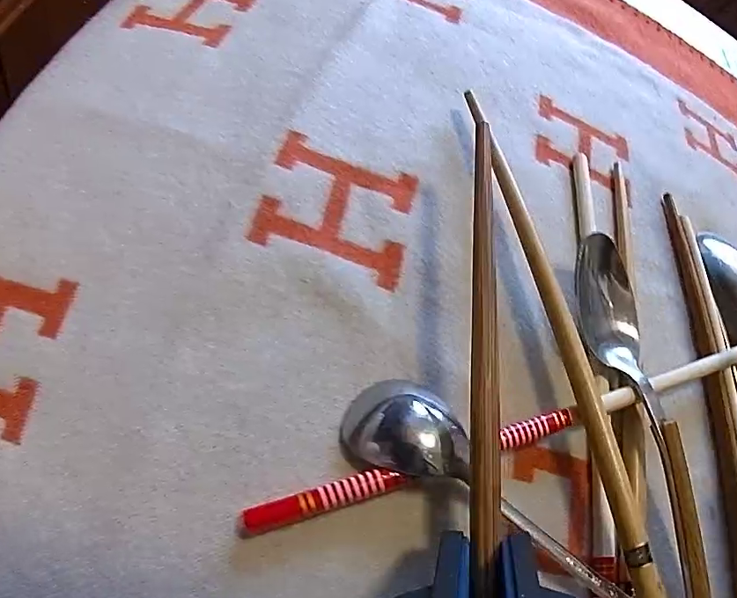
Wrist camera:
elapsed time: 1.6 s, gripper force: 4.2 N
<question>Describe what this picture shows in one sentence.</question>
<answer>A gripper at the bottom edge is near a jumble of chopsticks and shiny spoons lying on a pale cloth patterned with orange H shapes.</answer>
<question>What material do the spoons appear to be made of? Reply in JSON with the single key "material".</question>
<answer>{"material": "metal"}</answer>
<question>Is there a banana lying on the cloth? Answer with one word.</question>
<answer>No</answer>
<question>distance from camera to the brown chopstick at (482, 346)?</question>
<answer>I'd estimate 135 millimeters.</answer>
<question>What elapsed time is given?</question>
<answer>The elapsed time is 1.6 s.</answer>
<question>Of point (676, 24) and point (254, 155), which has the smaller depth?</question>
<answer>Point (254, 155) is closest.</answer>
